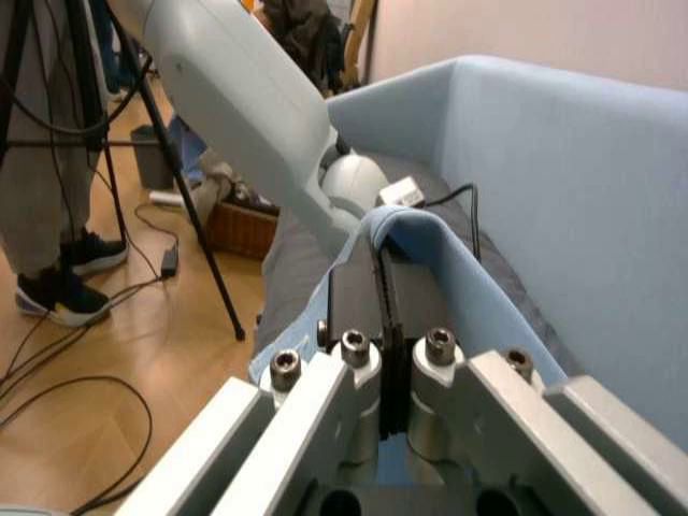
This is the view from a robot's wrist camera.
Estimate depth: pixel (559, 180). It's about 77.4 centimeters away.
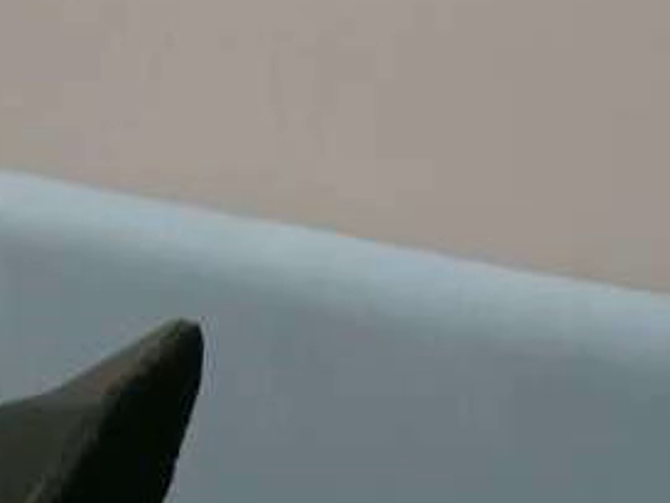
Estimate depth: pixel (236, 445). It's about 80.1 centimeters away.
